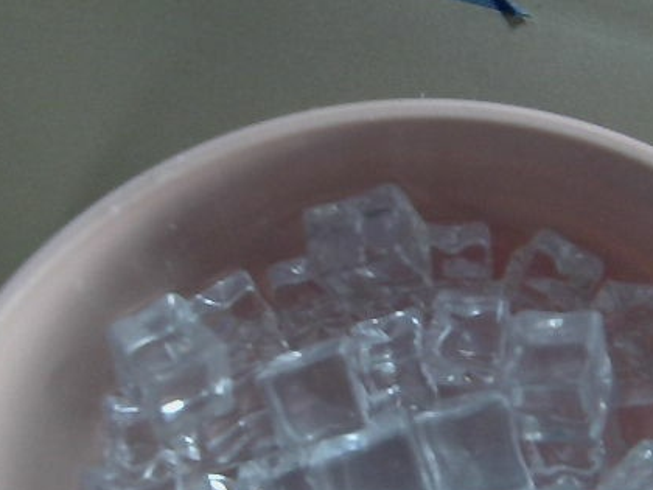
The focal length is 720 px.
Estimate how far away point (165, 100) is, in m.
0.23
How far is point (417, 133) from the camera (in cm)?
13.8
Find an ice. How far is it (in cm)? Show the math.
Pixel: (468, 437)
Opposite edges: (426, 464), (518, 440)
Size in the image = √((518 − 426)² + (464 − 440)²) = 95 px
Real size ≈ 2.1 cm
Depth = focal length × real size ÷ size in the image = 720 × 2.1 ÷ 95 = 15.9 cm
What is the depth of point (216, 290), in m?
0.18
